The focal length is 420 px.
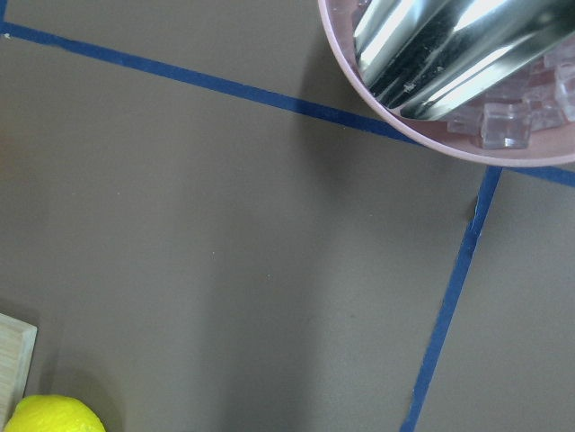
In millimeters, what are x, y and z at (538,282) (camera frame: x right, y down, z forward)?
(178, 48, 296)

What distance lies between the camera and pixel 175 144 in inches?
12.77

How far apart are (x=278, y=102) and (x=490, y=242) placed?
0.608 ft

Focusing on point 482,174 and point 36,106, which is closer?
point 482,174

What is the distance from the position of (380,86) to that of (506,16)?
71mm

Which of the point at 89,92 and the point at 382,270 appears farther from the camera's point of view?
the point at 89,92

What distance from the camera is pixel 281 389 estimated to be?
0.326 metres

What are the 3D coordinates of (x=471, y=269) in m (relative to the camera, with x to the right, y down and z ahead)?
(0.132, 0.040, 0.302)

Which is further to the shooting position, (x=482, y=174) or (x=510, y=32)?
(x=482, y=174)

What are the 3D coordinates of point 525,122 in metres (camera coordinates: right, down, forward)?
(0.140, -0.054, 0.245)

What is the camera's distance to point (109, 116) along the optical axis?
330 mm

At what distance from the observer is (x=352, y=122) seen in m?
0.305

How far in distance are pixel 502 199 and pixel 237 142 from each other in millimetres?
198

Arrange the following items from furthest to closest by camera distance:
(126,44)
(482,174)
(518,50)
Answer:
(126,44) > (482,174) > (518,50)

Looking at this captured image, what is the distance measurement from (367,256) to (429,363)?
92mm

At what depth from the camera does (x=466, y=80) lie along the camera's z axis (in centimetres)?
22.5

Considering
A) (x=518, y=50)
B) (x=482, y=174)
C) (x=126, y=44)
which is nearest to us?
(x=518, y=50)

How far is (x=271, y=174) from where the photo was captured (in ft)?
1.037

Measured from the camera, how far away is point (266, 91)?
1.024 feet

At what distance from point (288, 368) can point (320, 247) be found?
0.324 ft

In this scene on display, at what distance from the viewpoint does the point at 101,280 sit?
1.115 feet

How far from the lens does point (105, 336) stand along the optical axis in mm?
343

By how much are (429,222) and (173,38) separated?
23.8 cm
